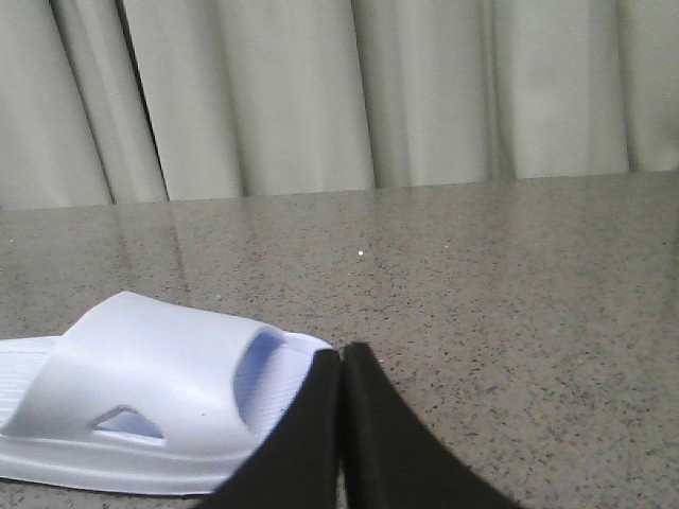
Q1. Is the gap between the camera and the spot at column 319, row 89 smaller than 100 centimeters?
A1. Yep.

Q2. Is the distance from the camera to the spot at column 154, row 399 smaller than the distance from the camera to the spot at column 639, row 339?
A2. Yep.

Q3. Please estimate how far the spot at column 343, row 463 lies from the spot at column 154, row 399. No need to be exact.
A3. I get 14 centimeters.

